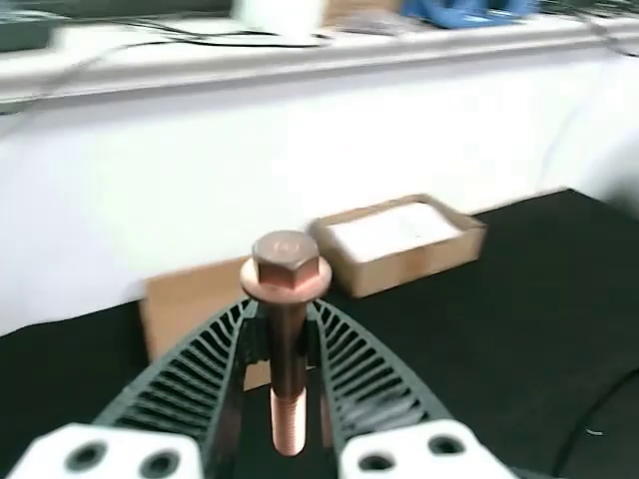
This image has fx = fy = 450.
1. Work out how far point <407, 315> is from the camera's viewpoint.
54.4 cm
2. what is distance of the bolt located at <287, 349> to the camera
12.5 cm
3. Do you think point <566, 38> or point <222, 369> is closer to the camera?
point <222, 369>
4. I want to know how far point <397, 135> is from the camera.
61.5 cm
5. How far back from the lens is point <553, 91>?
70.9 cm
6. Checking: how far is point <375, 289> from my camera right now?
56.9 cm
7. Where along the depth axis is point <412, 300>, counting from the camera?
56.7 cm
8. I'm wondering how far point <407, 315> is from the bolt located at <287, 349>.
43.9 cm
